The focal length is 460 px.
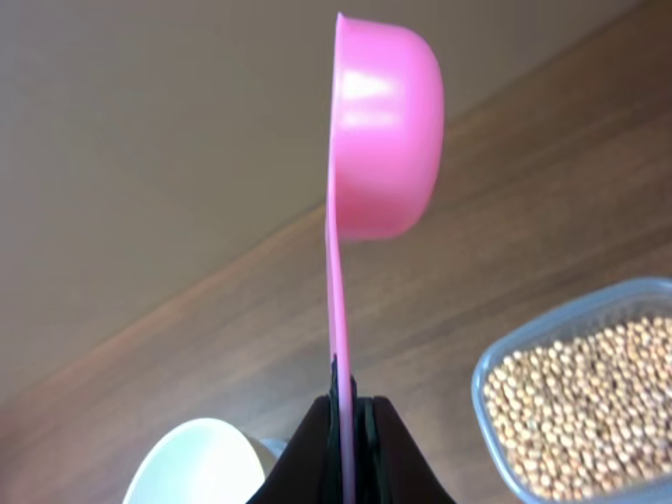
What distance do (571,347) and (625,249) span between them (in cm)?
11.3

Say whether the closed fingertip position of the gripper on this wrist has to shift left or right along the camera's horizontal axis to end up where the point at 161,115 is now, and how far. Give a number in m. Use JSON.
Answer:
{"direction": "left", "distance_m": 0.172}

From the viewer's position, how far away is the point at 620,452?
0.263 meters

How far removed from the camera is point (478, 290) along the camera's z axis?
1.370 ft

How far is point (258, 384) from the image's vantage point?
0.511 m

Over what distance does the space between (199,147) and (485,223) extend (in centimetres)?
30.5

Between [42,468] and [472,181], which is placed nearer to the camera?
[472,181]

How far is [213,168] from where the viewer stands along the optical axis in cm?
50.9

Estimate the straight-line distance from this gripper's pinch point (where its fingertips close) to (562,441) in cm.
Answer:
24.0

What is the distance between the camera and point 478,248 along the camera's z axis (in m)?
0.437

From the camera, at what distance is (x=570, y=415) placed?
0.282 meters

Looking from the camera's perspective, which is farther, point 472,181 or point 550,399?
point 472,181

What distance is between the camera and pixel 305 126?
0.491 meters

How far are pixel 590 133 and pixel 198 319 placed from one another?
514 millimetres

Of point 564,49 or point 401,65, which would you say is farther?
point 564,49

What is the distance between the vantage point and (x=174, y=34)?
38.9 cm

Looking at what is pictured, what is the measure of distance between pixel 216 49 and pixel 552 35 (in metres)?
0.345

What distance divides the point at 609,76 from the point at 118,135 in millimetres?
492

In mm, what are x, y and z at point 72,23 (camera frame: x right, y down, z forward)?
(-210, -182, 366)

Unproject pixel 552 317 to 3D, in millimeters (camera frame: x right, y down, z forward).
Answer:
(147, 44, 302)

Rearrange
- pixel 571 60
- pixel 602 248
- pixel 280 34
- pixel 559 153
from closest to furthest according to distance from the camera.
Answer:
1. pixel 602 248
2. pixel 280 34
3. pixel 559 153
4. pixel 571 60

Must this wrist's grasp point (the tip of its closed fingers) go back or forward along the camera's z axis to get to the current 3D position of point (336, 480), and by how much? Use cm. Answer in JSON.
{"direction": "back", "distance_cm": 2.3}

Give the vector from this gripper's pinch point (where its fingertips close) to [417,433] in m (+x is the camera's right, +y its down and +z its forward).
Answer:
(0.068, 0.122, 0.295)

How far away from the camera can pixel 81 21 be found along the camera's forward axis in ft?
1.205

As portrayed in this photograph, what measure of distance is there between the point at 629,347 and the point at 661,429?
0.179ft

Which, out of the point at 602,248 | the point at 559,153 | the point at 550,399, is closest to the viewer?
the point at 550,399

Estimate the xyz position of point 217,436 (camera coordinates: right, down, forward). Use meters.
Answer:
(-0.102, 0.160, 0.397)
